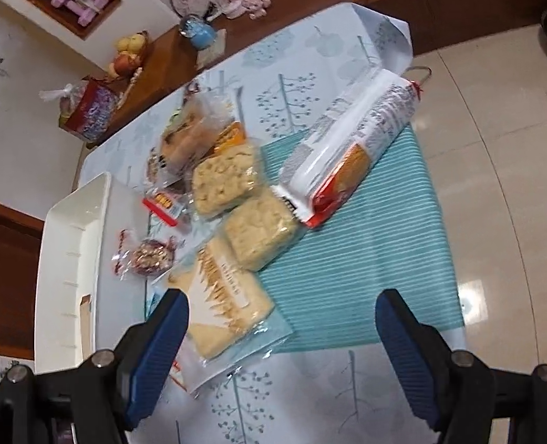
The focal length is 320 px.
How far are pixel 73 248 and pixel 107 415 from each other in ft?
1.974

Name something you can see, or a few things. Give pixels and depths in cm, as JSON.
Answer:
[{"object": "long white biscuit sleeve", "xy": [355, 145], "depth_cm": 26.2}]

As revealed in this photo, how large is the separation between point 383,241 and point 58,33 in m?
1.532

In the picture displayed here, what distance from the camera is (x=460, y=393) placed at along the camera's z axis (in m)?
0.060

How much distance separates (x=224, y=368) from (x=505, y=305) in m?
0.804

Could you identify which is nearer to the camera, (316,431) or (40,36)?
(316,431)

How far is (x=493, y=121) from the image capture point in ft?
2.739

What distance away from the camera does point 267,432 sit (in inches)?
10.65

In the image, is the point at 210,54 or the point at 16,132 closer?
the point at 210,54

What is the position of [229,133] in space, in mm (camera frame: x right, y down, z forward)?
(-54, -107, 377)

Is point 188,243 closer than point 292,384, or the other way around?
point 292,384

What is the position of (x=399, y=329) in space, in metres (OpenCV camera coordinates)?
(0.038, 0.033, 0.089)

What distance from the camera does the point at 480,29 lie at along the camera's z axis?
846mm

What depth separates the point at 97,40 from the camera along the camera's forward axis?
3.599 feet

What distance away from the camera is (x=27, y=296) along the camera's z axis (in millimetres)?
1666

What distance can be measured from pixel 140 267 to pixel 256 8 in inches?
39.96

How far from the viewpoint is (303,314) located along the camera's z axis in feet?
0.954

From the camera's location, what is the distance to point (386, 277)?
0.261 m
